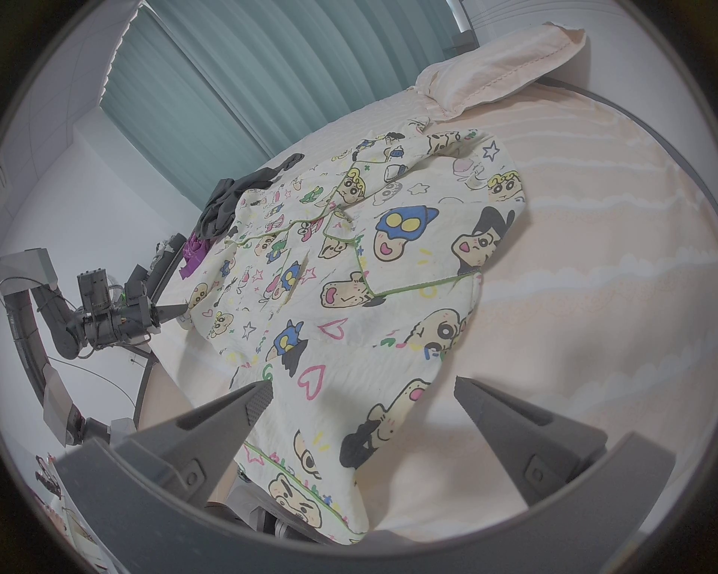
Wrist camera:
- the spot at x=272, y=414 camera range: 12.9 centimetres
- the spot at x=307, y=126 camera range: 123.1 centimetres
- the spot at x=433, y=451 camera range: 8.4 centimetres
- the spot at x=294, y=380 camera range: 12.3 centimetres
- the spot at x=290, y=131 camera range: 127.2 centimetres
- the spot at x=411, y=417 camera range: 10.0 centimetres
